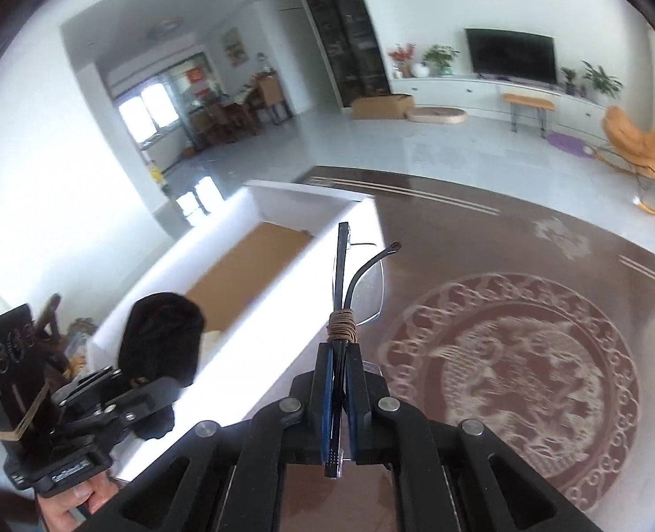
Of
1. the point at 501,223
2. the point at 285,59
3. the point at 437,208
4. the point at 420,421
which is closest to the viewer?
the point at 420,421

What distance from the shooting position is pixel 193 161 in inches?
164.05

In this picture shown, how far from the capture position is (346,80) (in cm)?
284.1

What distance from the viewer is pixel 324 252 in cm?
34.6

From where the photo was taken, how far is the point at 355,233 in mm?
375

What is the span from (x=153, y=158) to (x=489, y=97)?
5.333 metres

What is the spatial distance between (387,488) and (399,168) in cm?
187.1

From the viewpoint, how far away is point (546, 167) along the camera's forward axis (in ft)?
4.362

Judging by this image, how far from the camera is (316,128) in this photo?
3162 millimetres

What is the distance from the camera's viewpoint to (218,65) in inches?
152.06

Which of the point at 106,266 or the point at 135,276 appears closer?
the point at 106,266

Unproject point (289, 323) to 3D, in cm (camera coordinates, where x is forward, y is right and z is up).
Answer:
(33.1, -4.8, -7.1)

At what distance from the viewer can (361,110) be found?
2.656 meters

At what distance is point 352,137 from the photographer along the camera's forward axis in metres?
2.503

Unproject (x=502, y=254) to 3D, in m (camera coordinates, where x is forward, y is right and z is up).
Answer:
(0.372, 0.283, 0.022)

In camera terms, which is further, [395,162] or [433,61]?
[433,61]

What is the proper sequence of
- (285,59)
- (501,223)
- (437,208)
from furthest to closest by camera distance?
(285,59)
(437,208)
(501,223)

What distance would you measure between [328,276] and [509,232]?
1.089ft

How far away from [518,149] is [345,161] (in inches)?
56.43

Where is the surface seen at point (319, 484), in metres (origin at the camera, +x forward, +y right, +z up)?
(0.229, -0.011, -0.244)

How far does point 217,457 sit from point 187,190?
11.781 feet

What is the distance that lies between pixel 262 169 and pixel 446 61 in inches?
88.68

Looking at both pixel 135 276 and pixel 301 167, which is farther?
pixel 301 167
